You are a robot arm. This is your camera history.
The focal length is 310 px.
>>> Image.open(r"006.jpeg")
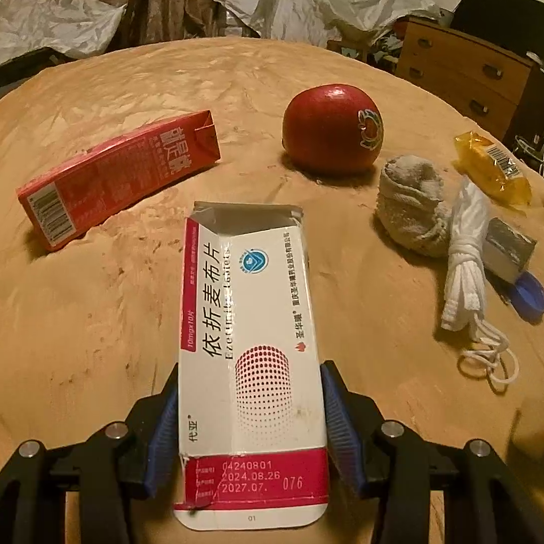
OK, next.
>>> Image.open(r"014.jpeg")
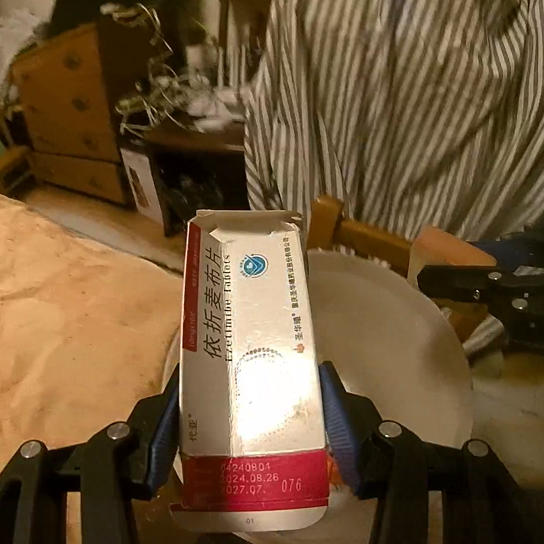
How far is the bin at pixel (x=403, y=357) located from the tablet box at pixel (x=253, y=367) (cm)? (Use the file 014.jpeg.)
22.7
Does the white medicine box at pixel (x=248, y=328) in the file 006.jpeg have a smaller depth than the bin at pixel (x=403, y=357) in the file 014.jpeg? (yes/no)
Yes.
